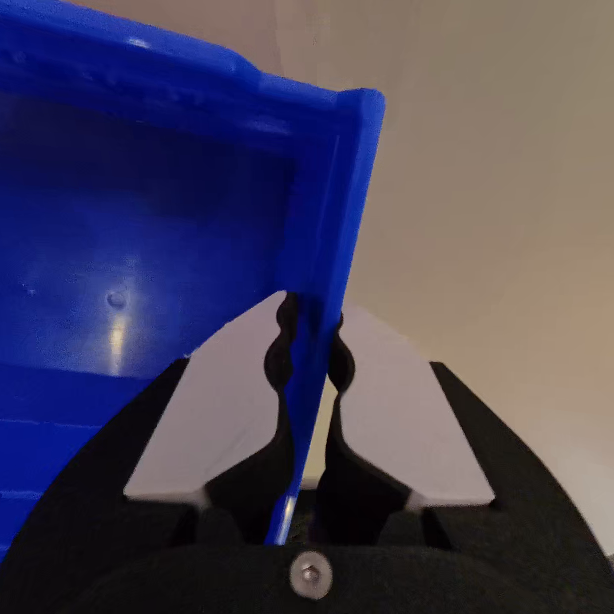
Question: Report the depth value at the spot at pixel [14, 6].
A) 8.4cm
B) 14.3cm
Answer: A) 8.4cm

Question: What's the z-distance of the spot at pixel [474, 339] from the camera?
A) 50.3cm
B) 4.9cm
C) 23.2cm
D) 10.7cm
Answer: C) 23.2cm

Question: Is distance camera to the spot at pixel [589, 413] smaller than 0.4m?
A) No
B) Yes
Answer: B) Yes

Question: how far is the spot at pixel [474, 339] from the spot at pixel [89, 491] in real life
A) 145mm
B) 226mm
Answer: B) 226mm

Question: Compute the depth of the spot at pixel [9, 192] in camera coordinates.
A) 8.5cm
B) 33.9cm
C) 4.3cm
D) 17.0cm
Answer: D) 17.0cm

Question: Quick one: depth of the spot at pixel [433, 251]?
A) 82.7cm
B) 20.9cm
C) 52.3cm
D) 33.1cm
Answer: B) 20.9cm

